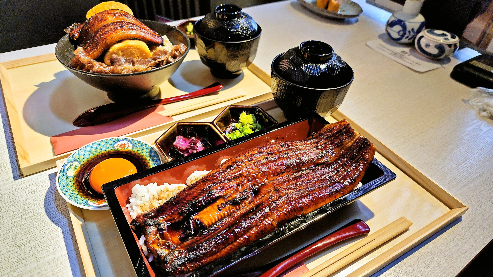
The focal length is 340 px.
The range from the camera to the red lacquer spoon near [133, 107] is 39.8 cm.
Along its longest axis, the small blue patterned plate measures 9.6 cm.
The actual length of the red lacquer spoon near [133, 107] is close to 17.6 cm.
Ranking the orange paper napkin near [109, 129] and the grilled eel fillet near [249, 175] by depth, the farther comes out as the orange paper napkin.
